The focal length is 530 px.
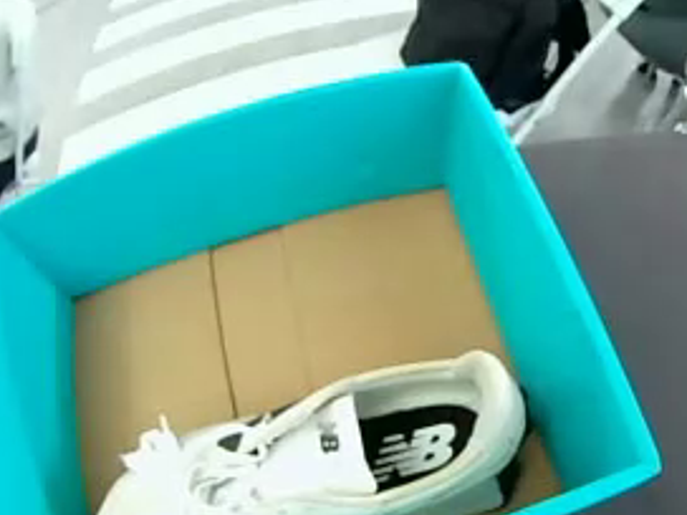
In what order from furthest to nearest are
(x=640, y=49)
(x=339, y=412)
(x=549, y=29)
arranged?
(x=640, y=49)
(x=549, y=29)
(x=339, y=412)

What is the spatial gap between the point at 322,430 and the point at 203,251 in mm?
244

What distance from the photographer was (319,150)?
40.2 centimetres

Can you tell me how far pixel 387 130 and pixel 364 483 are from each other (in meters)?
0.26

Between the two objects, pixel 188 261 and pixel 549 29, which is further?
pixel 549 29

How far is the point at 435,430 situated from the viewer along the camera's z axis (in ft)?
1.01

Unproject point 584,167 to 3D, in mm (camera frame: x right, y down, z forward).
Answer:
(226, -96, 479)

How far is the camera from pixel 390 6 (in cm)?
207.9

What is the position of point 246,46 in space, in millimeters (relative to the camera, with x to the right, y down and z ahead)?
(-436, -848, 2013)

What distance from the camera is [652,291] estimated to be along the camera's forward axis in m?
0.40

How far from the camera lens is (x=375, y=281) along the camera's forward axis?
0.42m

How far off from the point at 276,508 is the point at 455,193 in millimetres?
284

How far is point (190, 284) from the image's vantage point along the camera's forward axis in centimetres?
44.2

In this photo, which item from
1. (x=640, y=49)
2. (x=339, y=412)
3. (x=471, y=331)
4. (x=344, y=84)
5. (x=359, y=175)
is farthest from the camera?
(x=640, y=49)

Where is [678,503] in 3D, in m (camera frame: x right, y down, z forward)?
(0.237, 0.174, 0.297)

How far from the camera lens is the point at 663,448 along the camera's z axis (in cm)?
32.2

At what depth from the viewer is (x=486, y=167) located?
1.135 feet

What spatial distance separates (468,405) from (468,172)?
0.580 ft

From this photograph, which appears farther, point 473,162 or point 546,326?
point 473,162

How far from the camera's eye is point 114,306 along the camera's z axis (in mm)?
443

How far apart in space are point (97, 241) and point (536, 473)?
38.6 cm

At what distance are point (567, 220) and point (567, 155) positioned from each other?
86 millimetres

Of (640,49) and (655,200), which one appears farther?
(640,49)
